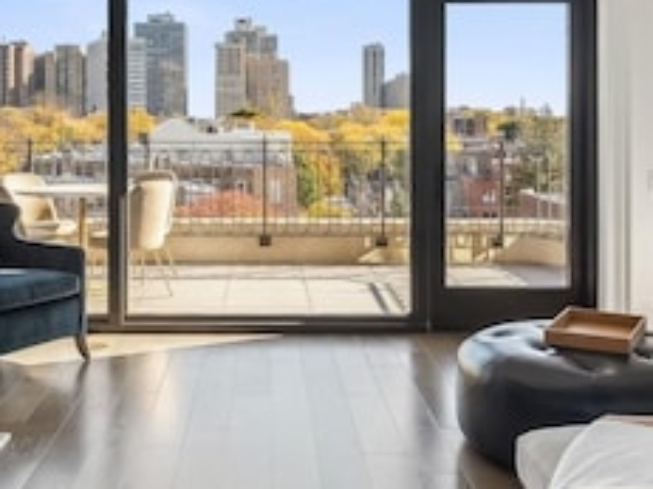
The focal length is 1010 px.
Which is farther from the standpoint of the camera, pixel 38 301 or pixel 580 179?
pixel 580 179

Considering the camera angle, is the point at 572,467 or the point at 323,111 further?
the point at 323,111

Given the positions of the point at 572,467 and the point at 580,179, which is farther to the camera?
the point at 580,179

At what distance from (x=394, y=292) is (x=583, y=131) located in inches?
59.9

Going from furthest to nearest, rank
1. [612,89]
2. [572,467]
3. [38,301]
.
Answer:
[612,89], [38,301], [572,467]

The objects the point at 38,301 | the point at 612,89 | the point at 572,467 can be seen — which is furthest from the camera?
the point at 612,89

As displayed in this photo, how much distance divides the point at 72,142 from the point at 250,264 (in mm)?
1318

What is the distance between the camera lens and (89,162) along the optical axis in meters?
6.15

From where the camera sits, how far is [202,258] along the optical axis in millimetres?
6348

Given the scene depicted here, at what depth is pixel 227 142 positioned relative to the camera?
6.20 m

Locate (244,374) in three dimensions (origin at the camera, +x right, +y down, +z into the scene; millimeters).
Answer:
(-407, 640, 5071)

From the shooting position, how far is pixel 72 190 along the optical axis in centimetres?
613

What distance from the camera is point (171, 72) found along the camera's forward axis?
6.10m

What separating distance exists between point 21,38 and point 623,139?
11.9 ft

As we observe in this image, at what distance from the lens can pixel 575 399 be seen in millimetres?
3508

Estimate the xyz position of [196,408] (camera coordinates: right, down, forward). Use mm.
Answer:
(-566, 708, 4453)

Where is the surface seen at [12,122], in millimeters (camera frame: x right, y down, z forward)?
(-1888, -737, 6076)

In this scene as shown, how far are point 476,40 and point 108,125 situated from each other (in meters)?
2.29

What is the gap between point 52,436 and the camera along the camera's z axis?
4.06m

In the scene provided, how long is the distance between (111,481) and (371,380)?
172cm

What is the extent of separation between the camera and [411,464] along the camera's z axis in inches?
146

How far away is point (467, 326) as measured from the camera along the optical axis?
622 centimetres

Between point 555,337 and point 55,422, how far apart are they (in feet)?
6.80
